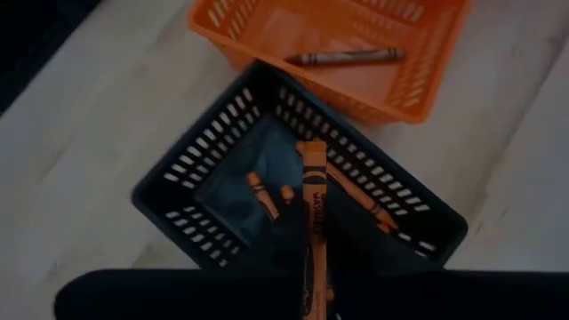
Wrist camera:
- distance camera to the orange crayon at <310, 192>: 9.8 cm
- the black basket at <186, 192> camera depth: 19.7 cm
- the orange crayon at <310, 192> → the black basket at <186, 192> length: 12.6 cm
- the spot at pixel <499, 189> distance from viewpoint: 21.1 cm
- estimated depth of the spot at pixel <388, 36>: 22.6 cm
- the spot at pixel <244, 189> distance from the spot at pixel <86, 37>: 17.2 cm
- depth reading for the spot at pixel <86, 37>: 22.1 cm
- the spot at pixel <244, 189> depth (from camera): 20.7 cm
